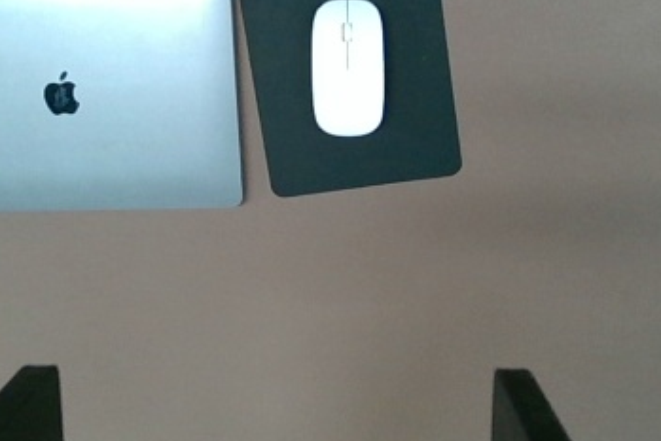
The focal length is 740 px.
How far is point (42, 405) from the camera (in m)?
0.142
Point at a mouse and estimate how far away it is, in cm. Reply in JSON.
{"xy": [347, 25], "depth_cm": 59.7}
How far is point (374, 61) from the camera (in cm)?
60.1
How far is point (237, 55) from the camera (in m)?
0.620
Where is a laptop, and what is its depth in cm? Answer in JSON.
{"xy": [57, 84], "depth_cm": 62.6}
